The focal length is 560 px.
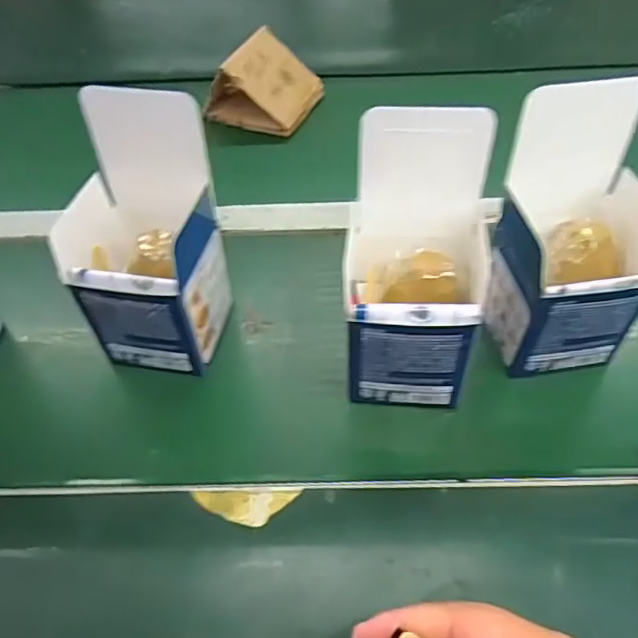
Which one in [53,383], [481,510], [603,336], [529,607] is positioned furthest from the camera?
[53,383]

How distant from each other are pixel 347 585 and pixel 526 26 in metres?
0.78

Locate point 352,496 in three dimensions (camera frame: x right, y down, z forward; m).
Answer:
(0.021, 0.115, 0.361)

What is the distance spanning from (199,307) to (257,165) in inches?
11.82

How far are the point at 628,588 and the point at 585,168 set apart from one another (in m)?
0.27

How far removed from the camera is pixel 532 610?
320 mm

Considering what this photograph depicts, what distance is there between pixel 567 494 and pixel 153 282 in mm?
299

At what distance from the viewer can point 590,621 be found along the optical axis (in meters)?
0.31

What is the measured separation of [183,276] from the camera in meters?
0.36

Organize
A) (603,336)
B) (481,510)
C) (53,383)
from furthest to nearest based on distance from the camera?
(53,383)
(603,336)
(481,510)

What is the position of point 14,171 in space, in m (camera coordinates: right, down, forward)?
(-0.580, -0.281, 1.063)

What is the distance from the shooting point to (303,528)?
35.5cm

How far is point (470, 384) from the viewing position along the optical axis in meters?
0.41

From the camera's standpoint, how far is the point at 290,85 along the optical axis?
25.48 inches

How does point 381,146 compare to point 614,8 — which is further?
point 614,8

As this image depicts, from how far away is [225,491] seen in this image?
369mm

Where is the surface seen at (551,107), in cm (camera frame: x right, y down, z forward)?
(14.7, -13.3, 35.1)

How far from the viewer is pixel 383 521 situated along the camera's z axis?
35.3cm

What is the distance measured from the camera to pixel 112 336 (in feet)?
1.36

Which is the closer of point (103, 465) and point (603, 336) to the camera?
point (603, 336)

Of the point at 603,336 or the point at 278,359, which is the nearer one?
the point at 603,336

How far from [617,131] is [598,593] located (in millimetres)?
289

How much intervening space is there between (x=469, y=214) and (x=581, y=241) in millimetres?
86
